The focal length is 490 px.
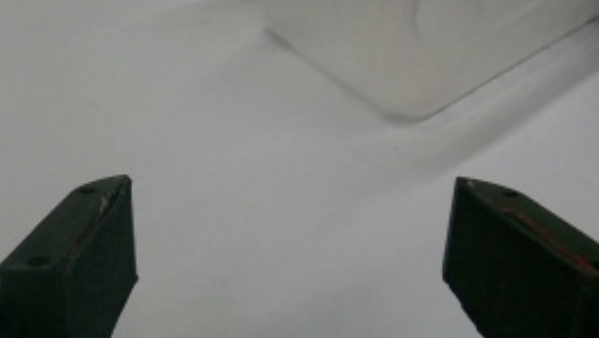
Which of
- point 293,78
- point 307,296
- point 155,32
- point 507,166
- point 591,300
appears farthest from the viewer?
point 155,32

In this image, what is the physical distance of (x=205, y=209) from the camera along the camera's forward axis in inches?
8.42

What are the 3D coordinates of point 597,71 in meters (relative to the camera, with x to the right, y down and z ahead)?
(0.172, -0.057, 0.309)

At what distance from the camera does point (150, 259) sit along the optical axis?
19.5 centimetres

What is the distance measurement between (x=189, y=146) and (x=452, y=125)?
135 millimetres

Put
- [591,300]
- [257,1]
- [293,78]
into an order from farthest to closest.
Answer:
1. [257,1]
2. [293,78]
3. [591,300]

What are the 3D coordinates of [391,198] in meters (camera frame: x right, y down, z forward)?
(0.040, 0.013, 0.227)

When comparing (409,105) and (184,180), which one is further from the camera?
(409,105)

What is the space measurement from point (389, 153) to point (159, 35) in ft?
0.539

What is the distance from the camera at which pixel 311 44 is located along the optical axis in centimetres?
28.5

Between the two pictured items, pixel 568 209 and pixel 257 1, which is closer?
pixel 568 209

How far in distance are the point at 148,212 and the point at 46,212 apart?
0.045 m

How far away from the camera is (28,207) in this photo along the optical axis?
20.7 cm

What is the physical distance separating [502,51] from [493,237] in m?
0.206

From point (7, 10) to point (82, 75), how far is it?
10.4cm

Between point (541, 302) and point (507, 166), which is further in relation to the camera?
point (507, 166)

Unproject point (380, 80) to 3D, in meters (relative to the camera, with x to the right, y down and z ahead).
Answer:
(0.039, -0.044, 0.254)

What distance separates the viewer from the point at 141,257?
19.5 cm

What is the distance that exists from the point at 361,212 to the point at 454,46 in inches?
3.28

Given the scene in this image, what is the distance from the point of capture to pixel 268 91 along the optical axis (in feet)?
0.900

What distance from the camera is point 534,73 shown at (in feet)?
0.995

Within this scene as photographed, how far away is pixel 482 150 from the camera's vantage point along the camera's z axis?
0.254 m

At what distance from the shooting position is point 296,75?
0.285 meters
